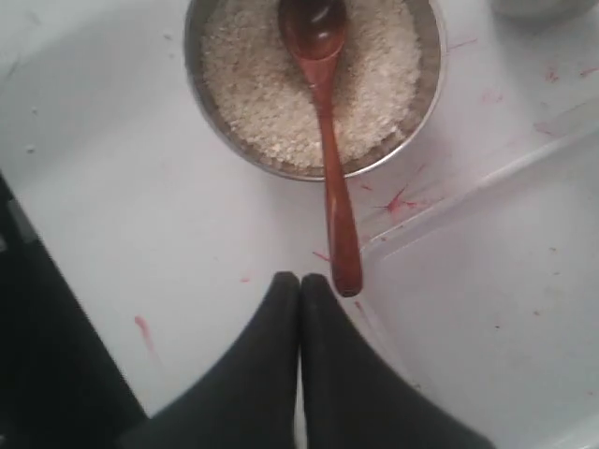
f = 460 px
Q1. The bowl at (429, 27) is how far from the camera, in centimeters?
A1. Approx. 24.6 centimeters.

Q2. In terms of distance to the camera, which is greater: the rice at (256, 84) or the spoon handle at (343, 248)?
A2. The rice.

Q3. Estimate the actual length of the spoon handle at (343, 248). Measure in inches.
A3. Approx. 3.7 inches.

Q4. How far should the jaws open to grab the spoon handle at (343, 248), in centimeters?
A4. Approx. 1.2 centimeters.

